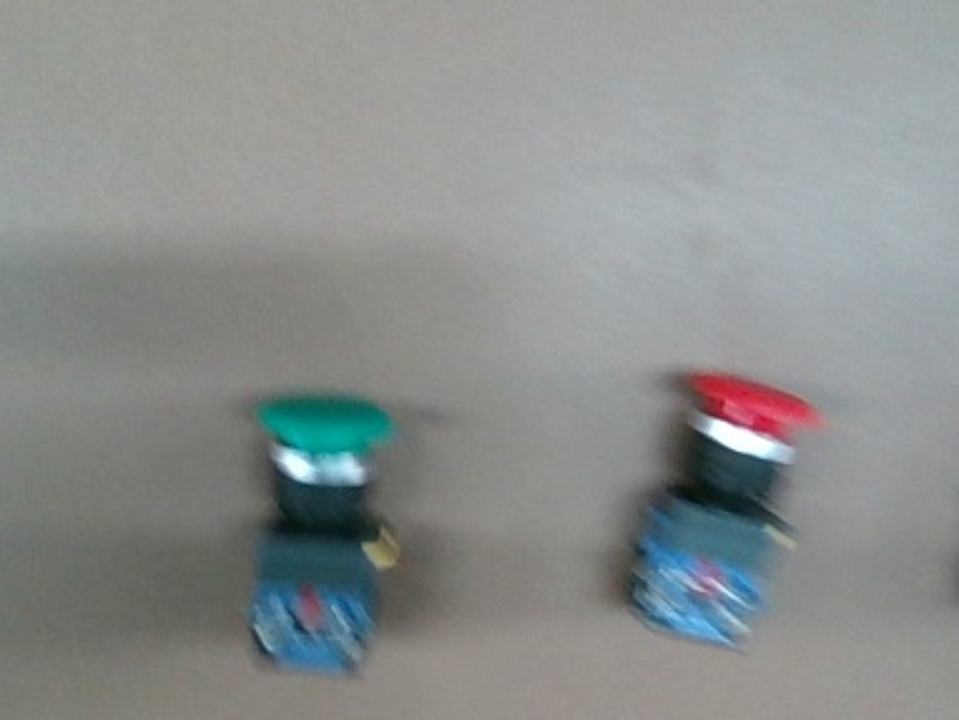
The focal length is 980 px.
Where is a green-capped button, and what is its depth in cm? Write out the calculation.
Position in the image: (307, 422)
Endpoints: (262, 423), (390, 423)
Span in pixels = 390 - 262 = 128 px
Physical span ~ 3.6 cm
Depth = focal length * physical span / span in pixels = 980 * 3.6 / 128 = 27.6 cm
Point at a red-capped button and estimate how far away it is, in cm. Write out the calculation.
Position in the image: (749, 405)
Endpoints: (693, 387), (815, 426)
Span in pixels = sqrt((815 - 693)**2 + (426 - 387)**2) = 128 px
Physical span ~ 3.7 cm
Depth = focal length * physical span / span in pixels = 980 * 3.7 / 128 = 28.3 cm
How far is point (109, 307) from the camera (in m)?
0.283
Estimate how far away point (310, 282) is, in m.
0.287
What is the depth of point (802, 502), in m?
0.313
